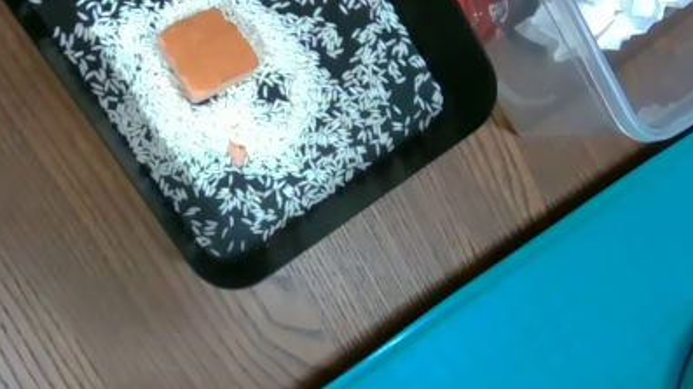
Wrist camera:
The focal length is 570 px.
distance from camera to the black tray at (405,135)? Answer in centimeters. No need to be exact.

About 33 cm from the camera.

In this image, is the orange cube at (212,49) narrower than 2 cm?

no

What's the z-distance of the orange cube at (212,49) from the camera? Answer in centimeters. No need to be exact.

28 cm, roughly.

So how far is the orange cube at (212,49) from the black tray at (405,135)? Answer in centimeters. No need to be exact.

Straight line: 12 cm.

